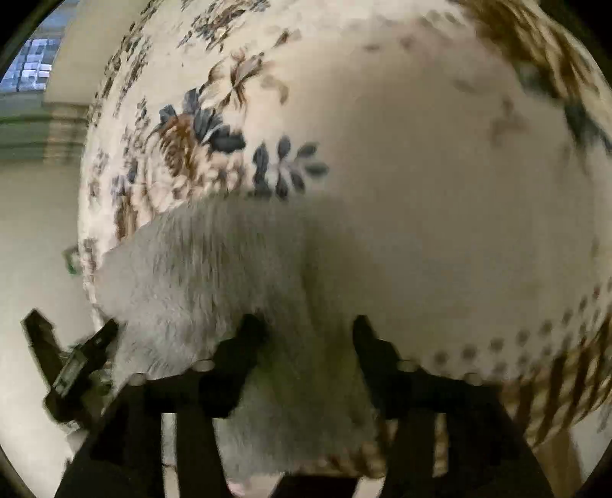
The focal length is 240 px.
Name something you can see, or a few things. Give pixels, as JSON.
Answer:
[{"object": "pale floor", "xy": [35, 230]}, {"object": "pants", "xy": [199, 275]}]

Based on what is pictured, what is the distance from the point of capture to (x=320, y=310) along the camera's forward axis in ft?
0.405

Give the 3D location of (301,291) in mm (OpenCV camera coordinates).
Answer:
(-2, 18, 124)

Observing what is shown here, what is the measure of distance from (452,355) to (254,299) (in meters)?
0.110

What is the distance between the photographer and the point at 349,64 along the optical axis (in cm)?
10.0

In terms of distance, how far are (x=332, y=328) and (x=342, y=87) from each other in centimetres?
13.4

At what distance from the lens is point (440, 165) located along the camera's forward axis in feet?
0.293

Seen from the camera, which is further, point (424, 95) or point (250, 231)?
point (250, 231)

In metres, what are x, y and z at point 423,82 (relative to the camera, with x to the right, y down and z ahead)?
(0.061, -0.090, 0.085)

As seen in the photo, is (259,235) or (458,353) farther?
(259,235)

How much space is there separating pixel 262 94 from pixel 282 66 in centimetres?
2.5

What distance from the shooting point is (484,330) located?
8.5cm

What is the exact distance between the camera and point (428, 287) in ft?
0.321

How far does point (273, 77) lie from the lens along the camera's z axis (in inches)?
4.80

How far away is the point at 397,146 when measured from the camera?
9.7 centimetres

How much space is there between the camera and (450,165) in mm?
87

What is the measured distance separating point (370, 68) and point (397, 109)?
32 mm
